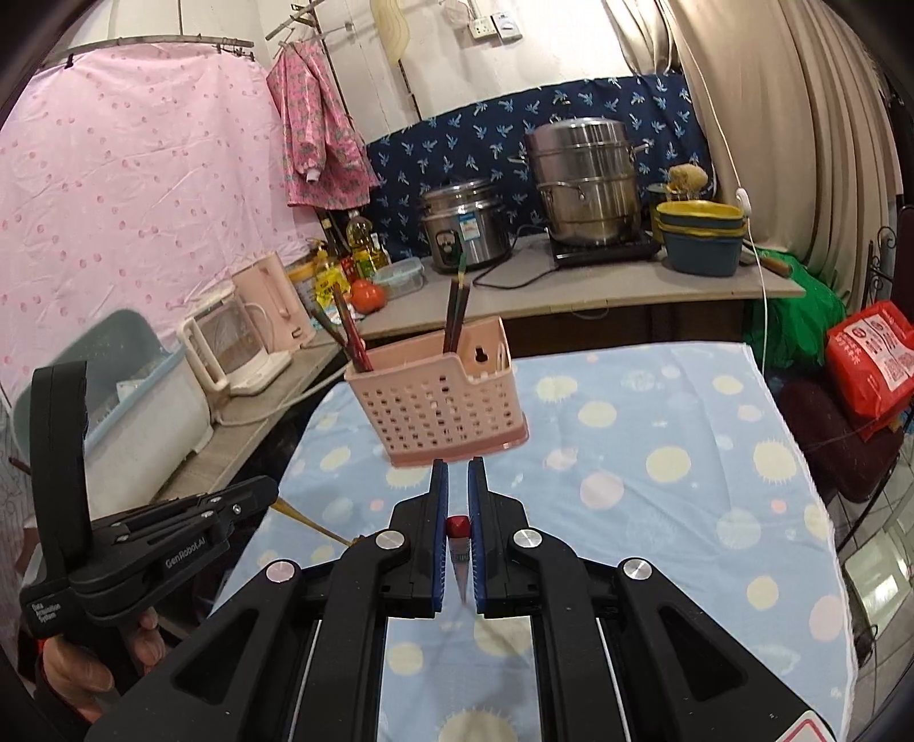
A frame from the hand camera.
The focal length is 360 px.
Measured across, the pink perforated utensil holder at pixel column 429, row 405 comes to 181mm.
In camera coordinates, the blue container at pixel column 700, row 256 has a depth of 598mm.
